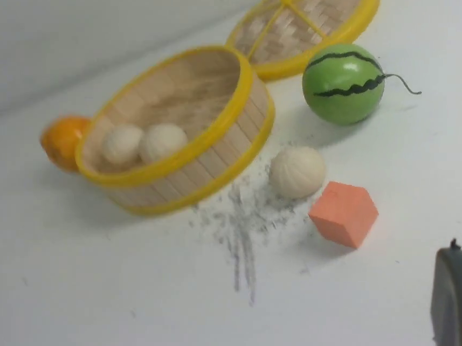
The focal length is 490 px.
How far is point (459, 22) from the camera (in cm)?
50.3
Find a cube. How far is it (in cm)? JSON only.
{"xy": [342, 214], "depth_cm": 36.8}
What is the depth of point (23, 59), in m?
0.839
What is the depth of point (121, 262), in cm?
49.1
